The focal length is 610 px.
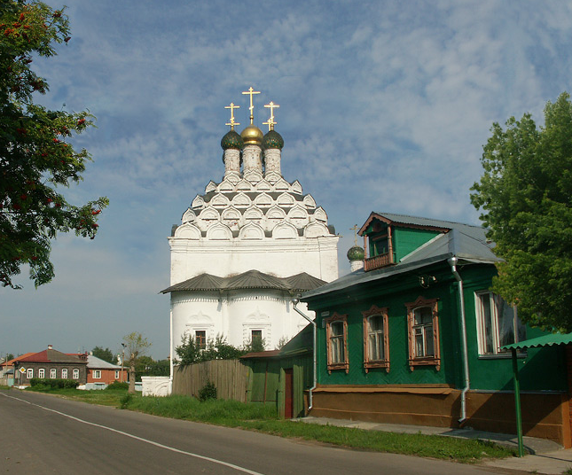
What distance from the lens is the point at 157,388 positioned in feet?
121

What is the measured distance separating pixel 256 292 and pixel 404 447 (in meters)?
26.5

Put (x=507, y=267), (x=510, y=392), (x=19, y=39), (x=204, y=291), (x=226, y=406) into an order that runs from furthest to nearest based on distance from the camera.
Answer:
(x=204, y=291) > (x=226, y=406) > (x=510, y=392) > (x=507, y=267) > (x=19, y=39)

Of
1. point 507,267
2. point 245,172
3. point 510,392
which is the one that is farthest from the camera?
point 245,172

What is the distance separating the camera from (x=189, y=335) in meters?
37.7

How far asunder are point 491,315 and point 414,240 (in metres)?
5.09

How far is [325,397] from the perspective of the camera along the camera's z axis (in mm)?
19785

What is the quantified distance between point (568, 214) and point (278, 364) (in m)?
15.4

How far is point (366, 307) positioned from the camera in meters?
18.5

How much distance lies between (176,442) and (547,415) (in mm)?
7713

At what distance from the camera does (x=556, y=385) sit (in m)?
12.3

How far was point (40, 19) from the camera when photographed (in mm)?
9214

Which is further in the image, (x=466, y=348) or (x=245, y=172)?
(x=245, y=172)

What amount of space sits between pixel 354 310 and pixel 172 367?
21.8 metres

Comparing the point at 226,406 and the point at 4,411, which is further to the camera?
the point at 4,411

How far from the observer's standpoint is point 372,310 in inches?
713

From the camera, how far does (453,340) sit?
15192 mm

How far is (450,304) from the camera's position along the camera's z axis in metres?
15.4

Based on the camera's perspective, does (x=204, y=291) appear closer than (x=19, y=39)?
No

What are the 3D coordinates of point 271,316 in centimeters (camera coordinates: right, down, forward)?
(-87, 489, 3784)

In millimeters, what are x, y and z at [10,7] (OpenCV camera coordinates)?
(-4092, -3415, 9137)

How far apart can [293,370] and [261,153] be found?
111 ft

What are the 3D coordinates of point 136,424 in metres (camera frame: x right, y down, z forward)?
(-4.70, 5.86, 19.29)
